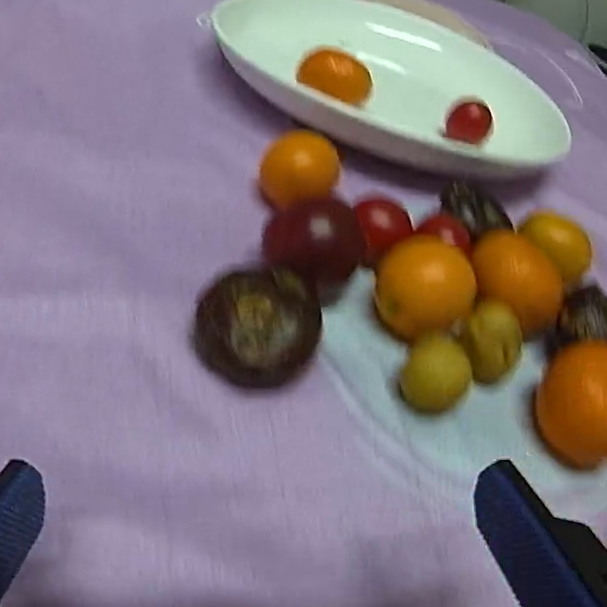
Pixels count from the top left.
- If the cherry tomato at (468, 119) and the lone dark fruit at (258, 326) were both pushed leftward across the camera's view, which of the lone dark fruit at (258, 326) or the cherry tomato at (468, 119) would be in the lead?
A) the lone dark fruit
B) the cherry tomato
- A
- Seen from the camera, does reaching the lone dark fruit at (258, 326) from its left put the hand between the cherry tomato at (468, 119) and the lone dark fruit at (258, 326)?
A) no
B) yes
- A
